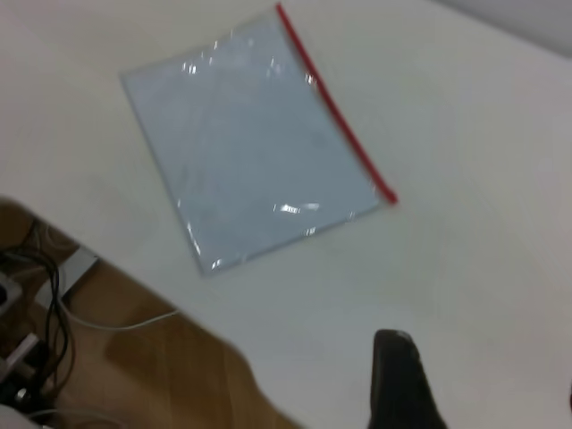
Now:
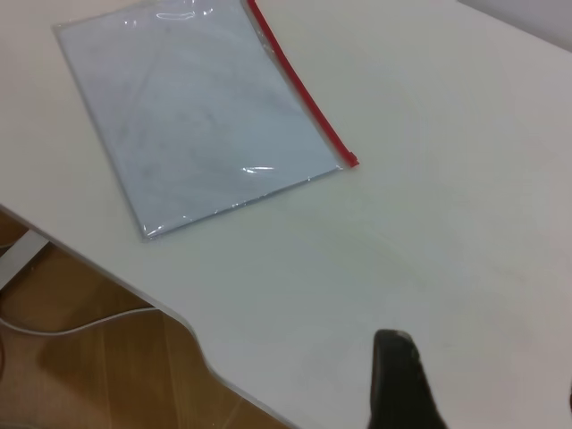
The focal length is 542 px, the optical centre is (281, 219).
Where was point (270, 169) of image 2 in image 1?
[313, 206]
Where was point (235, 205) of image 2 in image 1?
[282, 242]
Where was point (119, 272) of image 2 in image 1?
[182, 305]
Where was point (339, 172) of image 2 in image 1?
[380, 208]
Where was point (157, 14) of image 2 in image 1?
[210, 56]
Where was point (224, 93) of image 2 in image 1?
[272, 133]
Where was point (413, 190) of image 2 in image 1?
[449, 226]
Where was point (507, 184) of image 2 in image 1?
[541, 218]
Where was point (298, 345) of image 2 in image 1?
[341, 375]
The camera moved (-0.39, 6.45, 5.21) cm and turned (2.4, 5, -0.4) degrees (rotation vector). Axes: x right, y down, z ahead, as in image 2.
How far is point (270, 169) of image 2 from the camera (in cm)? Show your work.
Same point in image 1: (313, 206)
Lens distortion: small
Corrected for the turn = (313, 206) rotated by (-2.4, -5, 0.4) degrees = (266, 229)
Disparity in y = 229 - 169 = 60 px
Pixels from centre = 229 - 219 = 10 px
Depth = (focal length * move down - pixels from centre * move ahead) / disparity = (542 * 6.45 - 10 * 5.21) / 60 = (3495.9 - 52.1) / 60 = 3443.8 / 60 = 57.4 cm
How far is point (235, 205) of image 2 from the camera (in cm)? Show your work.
Same point in image 1: (282, 242)
Lens distortion: small
Corrected for the turn = (282, 242) rotated by (-2.4, -5, 0.4) degrees = (234, 265)
Disparity in y = 265 - 205 = 60 px
Pixels from centre = 265 - 219 = 46 px
Depth = (focal length * move down - pixels from centre * move ahead) / disparity = (542 * 6.45 - 46 * 5.21) / 60 = (3495.9 - 239.66) / 60 = 3256.24 / 60 = 54.3 cm
